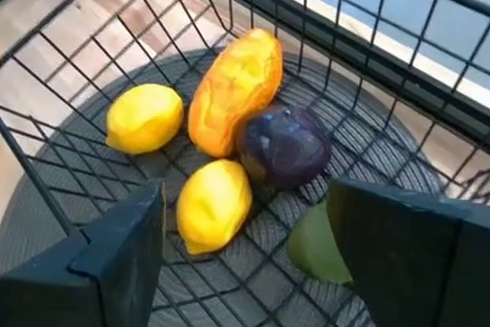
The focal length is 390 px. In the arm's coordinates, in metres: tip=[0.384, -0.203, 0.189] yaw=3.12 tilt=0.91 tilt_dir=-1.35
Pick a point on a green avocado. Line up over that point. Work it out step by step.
Green avocado: at (313, 251)
Spot straight below the gripper: (310, 286)
Error right in the image ≈ 0.008 m
Error up in the image ≈ 0.014 m
Image right, in the arm's axes = (cos(yaw), sin(yaw)) = (cos(3.12), sin(3.12)) = (-1.000, 0.022)
Image up, in the arm's axes = (-sin(yaw), cos(yaw)) = (-0.022, -1.000)
Move = error right · image right + error up · image up = 0.008 · (-1.000, 0.022) + 0.014 · (-0.022, -1.000) = (-0.008, -0.014) m
Target = tip + move = (0.384, -0.203) + (-0.008, -0.014) = (0.376, -0.217) m
Length of the move = √((-0.008)² + (-0.014)²) = 0.016 m
Lined up before the move (within 0.02 m)? 0.016 < 0.02, so yes
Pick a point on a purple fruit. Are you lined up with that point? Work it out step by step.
Purple fruit: at (283, 143)
Spot straight below the gripper: (310, 286)
Error right in the image ≈ -0.003 m
Error up in the image ≈ 0.082 m
Image right, in the arm's axes = (cos(yaw), sin(yaw)) = (cos(3.12), sin(3.12)) = (-1.000, 0.022)
Image up, in the arm's axes = (-sin(yaw), cos(yaw)) = (-0.022, -1.000)
Move = error right · image right + error up · image up = -0.003 · (-1.000, 0.022) + 0.082 · (-0.022, -1.000) = (0.001, -0.082) m
Target = tip + move = (0.384, -0.203) + (0.001, -0.082) = (0.385, -0.285) m
Length of the move = √(0.001² + (-0.082)²) = 0.082 m
Lined up (within 0.02 m)? 0.082 ≥ 0.02, so no
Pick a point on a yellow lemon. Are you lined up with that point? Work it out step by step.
Yellow lemon: at (147, 109)
Spot straight below the gripper: (310, 286)
Error right in the image ≈ -0.111 m
Error up in the image ≈ 0.133 m
Image right, in the arm's axes = (cos(yaw), sin(yaw)) = (cos(3.12), sin(3.12)) = (-1.000, 0.022)
Image up, in the arm's axes = (-sin(yaw), cos(yaw)) = (-0.022, -1.000)
Move = error right · image right + error up · image up = -0.111 · (-1.000, 0.022) + 0.133 · (-0.022, -1.000) = (0.108, -0.135) m
Target = tip + move = (0.384, -0.203) + (0.108, -0.135) = (0.492, -0.338) m
Length of the move = √(0.108² + (-0.135)²) = 0.173 m
Lined up (within 0.02 m)? 0.173 ≥ 0.02, so no
